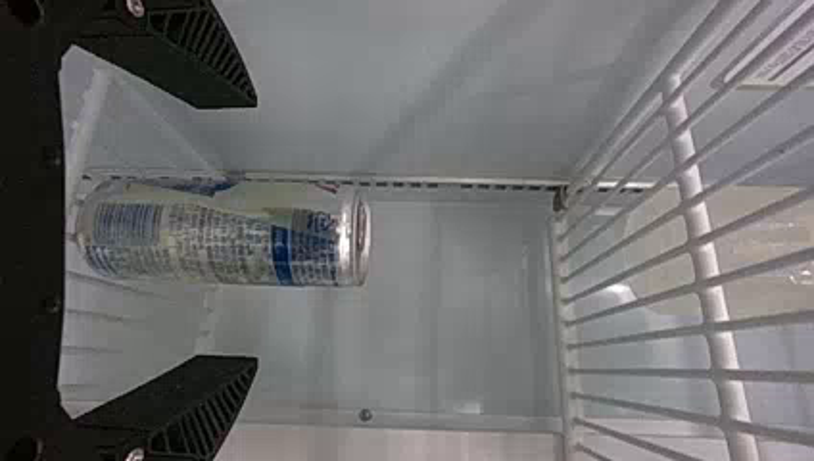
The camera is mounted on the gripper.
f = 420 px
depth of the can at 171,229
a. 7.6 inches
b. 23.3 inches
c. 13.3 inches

a.

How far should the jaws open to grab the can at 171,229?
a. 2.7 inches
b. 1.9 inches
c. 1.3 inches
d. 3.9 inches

b.

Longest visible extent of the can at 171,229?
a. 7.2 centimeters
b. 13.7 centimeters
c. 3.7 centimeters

b.

